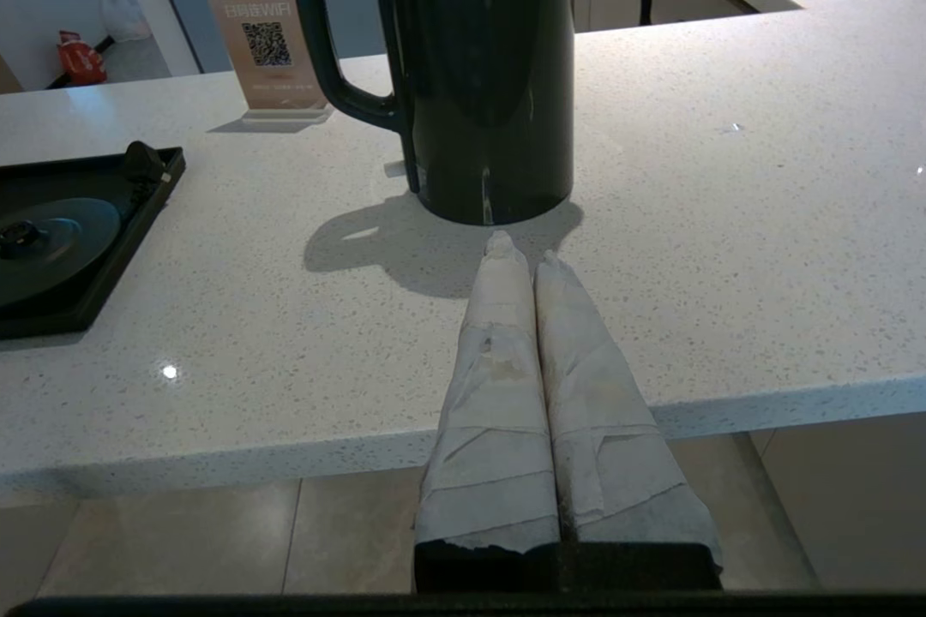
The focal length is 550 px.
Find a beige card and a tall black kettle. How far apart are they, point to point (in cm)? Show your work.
Beige card: at (292, 80), depth ~ 59.3 cm
Tall black kettle: at (475, 108), depth ~ 38.0 cm
Offset in the image plane ~ 23.0 cm
Depth offset = 59.3 - 38.0 = 21.3 cm
Straight-line distance = sqrt(offset in the image plane**2 + depth offset**2) = sqrt(23.0**2 + 21.3**2) = 31.3 cm
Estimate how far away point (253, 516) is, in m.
1.175
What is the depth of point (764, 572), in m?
0.993
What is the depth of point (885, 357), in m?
0.328
